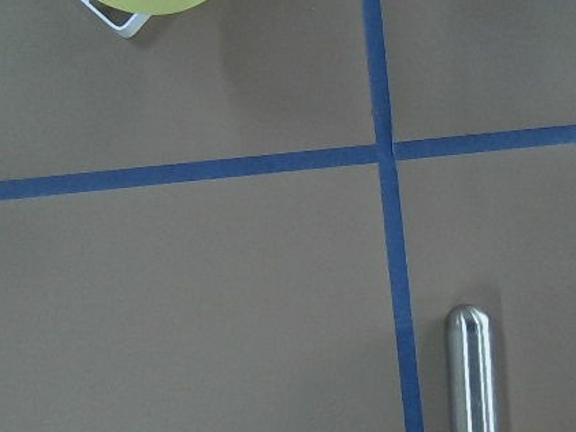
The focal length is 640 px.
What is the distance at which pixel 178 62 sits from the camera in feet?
1.101

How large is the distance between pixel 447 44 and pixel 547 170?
8.5cm

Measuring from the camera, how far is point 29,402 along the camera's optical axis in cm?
33.1

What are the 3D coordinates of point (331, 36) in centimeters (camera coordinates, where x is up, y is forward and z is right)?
(9.3, 33.6, 2.3)

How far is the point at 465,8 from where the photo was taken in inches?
13.23

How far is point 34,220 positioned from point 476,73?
9.49 inches

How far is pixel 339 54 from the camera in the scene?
33.6cm

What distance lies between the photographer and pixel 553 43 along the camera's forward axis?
336 millimetres

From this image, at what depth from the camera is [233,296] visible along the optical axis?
33.2cm

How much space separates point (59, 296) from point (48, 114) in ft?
0.306

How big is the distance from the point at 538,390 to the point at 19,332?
27.2 centimetres

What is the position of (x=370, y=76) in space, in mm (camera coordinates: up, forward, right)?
(73, 335, 44)

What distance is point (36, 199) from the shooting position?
13.14 inches

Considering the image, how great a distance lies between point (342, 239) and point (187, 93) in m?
0.110

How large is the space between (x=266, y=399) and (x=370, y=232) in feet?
0.338

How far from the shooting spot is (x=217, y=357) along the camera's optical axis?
0.331 m

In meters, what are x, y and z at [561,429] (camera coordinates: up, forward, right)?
(-0.115, 0.330, 0.147)

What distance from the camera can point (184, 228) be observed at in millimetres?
333
